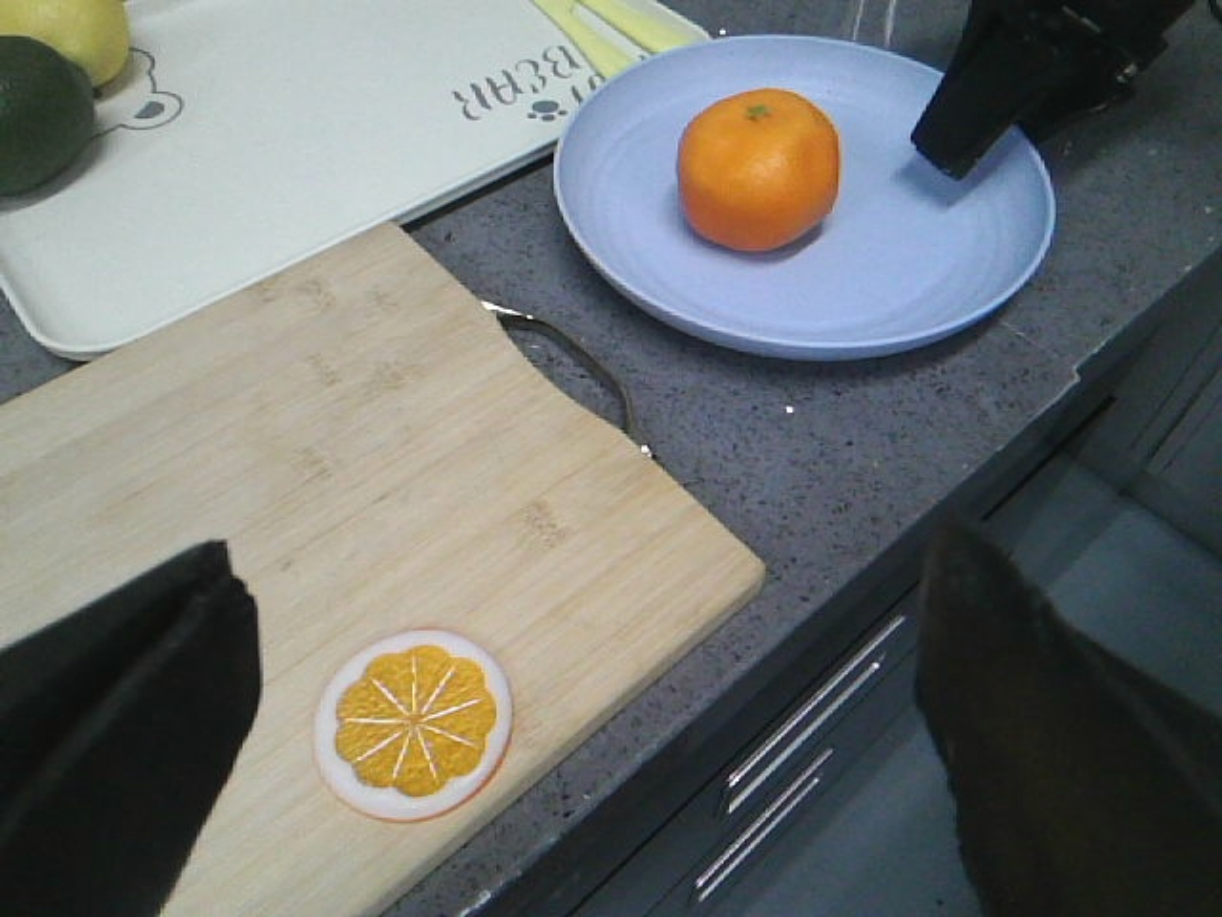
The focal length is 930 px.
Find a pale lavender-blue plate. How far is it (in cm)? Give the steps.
Location: (898, 287)
Edge pixels: (554, 173), (1054, 223)
Span in the image = √((1054 - 554)² + (223 - 173)²) = 502 px
Real span ≈ 22.1 cm
Distance = focal length · real span / span in the image = 930 · 22.1 / 502 = 40.9 cm
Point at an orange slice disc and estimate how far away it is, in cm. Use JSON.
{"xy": [415, 723], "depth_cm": 28.0}
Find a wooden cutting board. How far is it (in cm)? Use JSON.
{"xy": [384, 497], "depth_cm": 33.5}
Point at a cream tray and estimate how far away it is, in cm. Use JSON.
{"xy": [327, 134], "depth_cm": 49.4}
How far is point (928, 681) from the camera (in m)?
0.099
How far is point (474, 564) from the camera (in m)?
0.318
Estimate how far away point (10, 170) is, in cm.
43.2
